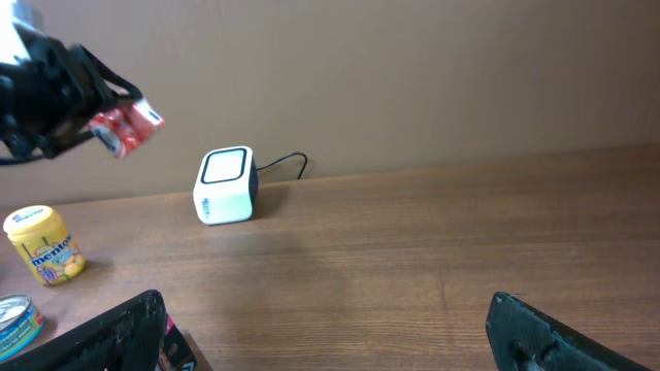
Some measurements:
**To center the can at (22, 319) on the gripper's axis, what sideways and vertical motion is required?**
Left: 12.8 inches, then down: 8.2 inches

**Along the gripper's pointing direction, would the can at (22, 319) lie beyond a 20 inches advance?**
No

